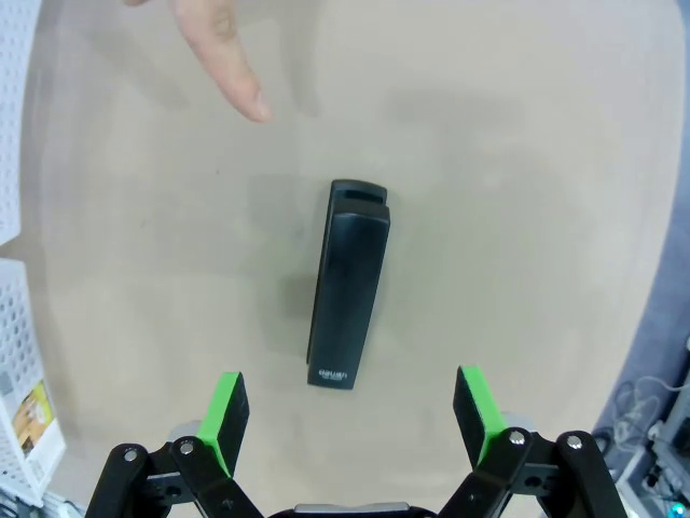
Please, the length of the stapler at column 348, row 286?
Roughly 120 millimeters
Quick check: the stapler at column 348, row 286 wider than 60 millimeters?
No
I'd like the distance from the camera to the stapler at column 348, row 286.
Roughly 189 millimeters
